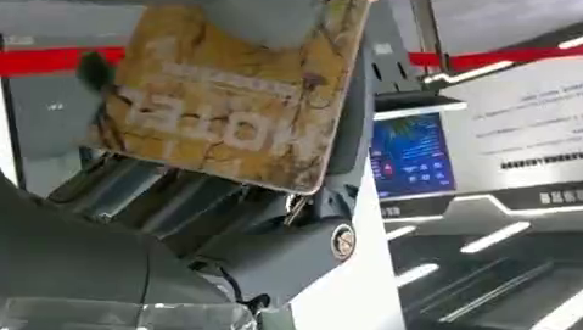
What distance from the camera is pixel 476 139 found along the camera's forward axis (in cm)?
767.8

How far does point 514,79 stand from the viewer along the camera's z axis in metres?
6.943

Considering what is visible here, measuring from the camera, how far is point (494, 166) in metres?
7.510

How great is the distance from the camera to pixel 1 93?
3.051 metres

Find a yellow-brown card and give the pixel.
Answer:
[234, 107]

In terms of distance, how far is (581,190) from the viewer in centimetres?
651.8

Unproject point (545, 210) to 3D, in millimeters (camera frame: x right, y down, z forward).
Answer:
(3408, 599, 6976)

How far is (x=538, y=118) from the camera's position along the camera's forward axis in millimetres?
6776

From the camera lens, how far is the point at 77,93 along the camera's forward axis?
412.2 cm

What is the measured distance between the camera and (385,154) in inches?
328.76
